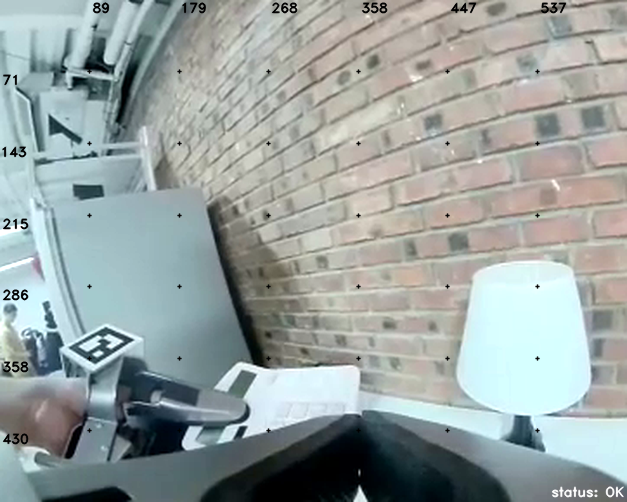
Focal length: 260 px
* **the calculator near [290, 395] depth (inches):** 9.5
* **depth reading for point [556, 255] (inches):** 13.2
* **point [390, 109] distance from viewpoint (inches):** 20.0
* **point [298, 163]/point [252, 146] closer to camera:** point [298, 163]
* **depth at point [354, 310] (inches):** 26.7
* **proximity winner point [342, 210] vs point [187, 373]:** point [342, 210]
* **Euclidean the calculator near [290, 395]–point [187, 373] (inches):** 29.3
